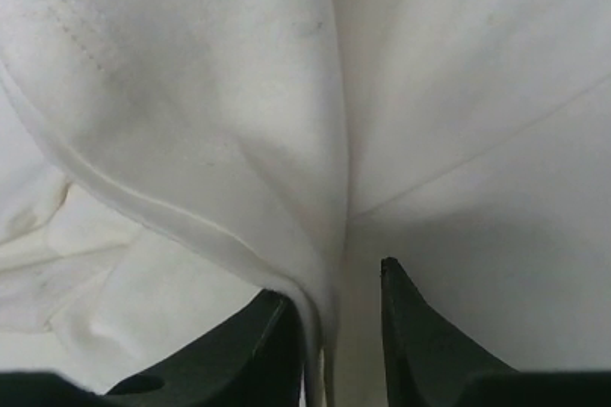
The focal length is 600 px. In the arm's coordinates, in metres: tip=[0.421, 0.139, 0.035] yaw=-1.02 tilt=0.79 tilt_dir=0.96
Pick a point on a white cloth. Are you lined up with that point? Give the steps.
White cloth: pixel (578, 86)
Spot straight below the gripper: (347, 269)
Gap right in the picture ≈ 0.054 m
Gap up in the picture ≈ 0.046 m
Picture right, in the arm's axes = (cos(yaw), sin(yaw)) = (cos(-1.02), sin(-1.02)) = (0.523, -0.852)
Picture up, in the arm's axes = (-sin(yaw), cos(yaw)) = (0.852, 0.523)
Move = gap right * picture right + gap up * picture up = 0.054 * (0.523, -0.852) + 0.046 * (0.852, 0.523) = (0.067, -0.022) m
Goal = tip + move = (0.421, 0.139) + (0.067, -0.022) = (0.488, 0.117) m
Distance to move = sqrt(0.067^2 + (-0.022)^2) = 0.071 m
Lined up (within 0.02 m)? 0.071 >= 0.02, so no
